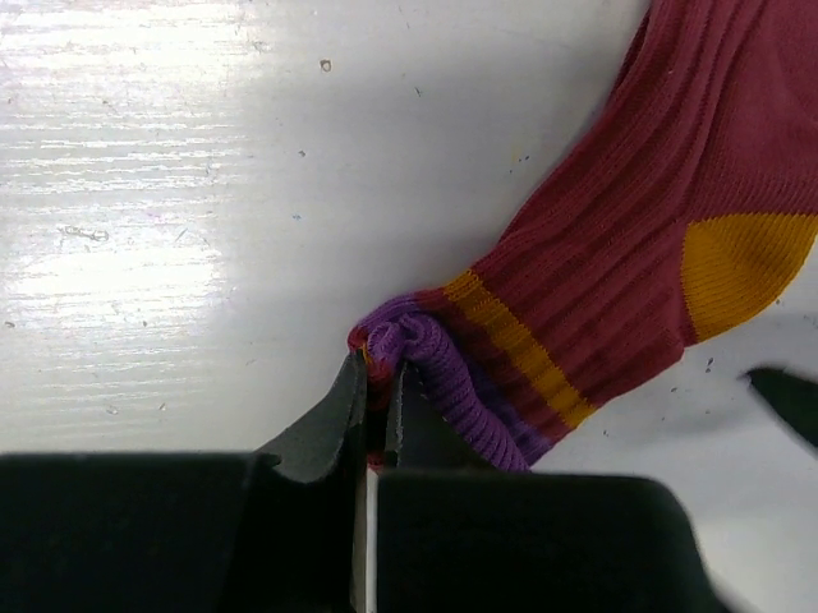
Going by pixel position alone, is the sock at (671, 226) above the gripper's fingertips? Yes.
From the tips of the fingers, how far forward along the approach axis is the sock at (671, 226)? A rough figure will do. 3 centimeters.
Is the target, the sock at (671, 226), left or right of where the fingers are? Right.
